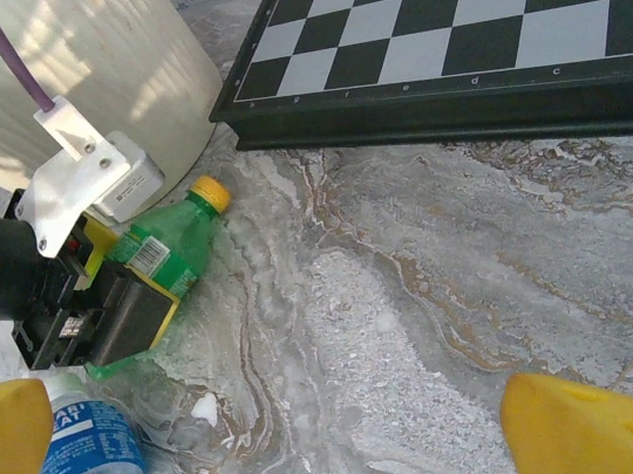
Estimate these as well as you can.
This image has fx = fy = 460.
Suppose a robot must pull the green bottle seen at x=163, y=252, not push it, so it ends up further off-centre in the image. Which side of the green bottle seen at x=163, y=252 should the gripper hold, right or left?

left

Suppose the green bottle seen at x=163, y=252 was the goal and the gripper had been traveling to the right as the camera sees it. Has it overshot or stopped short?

overshot

